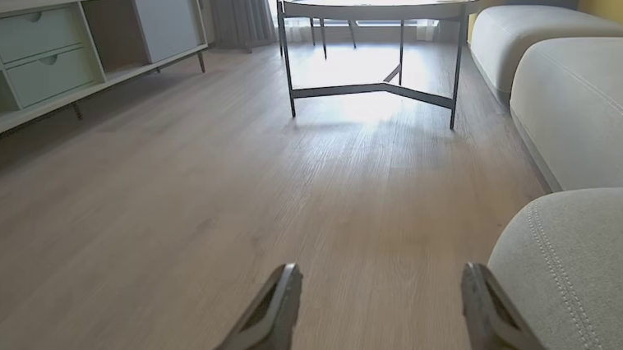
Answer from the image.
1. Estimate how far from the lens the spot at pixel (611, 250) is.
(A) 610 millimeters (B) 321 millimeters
(B)
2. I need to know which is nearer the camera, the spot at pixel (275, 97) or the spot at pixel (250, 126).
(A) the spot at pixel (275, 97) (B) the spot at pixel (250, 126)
(B)
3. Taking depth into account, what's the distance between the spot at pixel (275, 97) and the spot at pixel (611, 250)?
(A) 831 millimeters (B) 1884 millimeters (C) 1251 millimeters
(B)
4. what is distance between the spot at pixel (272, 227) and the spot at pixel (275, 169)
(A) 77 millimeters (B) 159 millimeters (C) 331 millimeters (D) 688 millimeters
(C)
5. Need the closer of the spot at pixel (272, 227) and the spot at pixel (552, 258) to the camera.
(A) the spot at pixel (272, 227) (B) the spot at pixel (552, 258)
(B)
